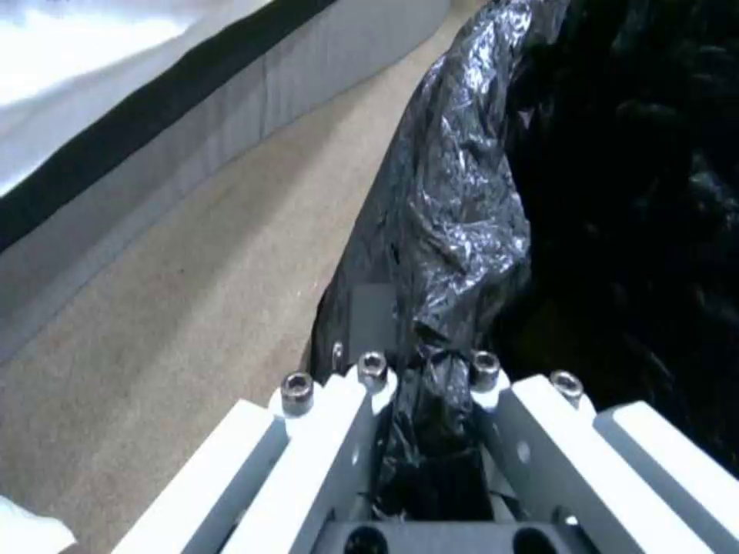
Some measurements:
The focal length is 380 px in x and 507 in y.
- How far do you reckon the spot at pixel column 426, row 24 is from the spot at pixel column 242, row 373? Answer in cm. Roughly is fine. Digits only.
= 93
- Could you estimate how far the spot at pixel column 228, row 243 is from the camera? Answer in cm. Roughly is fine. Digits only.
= 63
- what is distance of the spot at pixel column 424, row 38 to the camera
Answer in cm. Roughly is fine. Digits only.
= 112
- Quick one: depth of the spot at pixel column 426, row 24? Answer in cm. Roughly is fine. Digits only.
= 109
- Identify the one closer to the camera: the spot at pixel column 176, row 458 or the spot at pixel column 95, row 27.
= spot at pixel column 95, row 27
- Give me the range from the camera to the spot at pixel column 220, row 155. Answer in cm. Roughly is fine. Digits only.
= 69
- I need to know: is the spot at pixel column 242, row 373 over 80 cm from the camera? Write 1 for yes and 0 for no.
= 0
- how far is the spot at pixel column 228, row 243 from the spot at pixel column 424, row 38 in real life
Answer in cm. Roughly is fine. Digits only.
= 81
